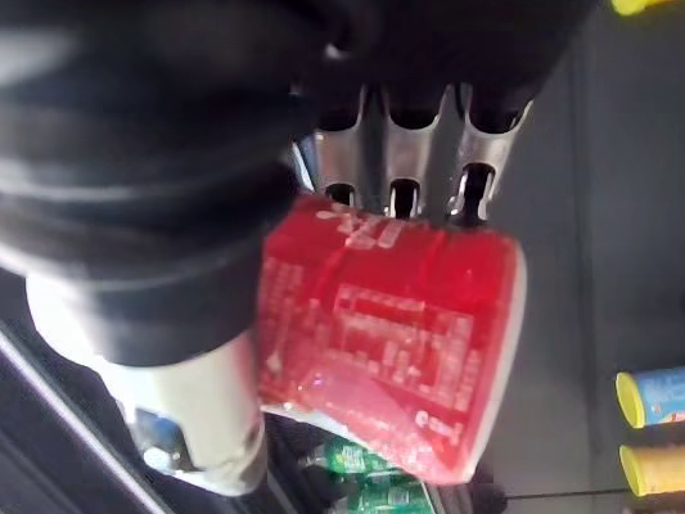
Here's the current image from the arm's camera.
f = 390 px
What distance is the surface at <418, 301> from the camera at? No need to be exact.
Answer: 0.09 meters from the camera.
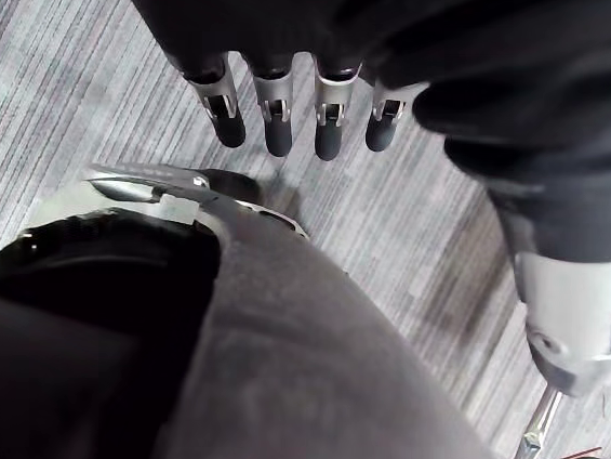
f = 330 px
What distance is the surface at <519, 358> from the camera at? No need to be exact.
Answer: 0.75 meters from the camera.
